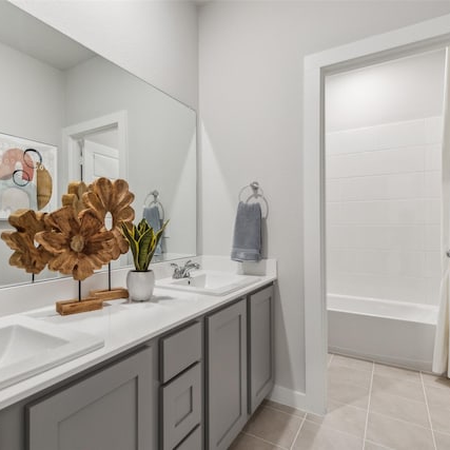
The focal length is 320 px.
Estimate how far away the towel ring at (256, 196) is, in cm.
206.4
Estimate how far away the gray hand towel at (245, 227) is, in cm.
200.6
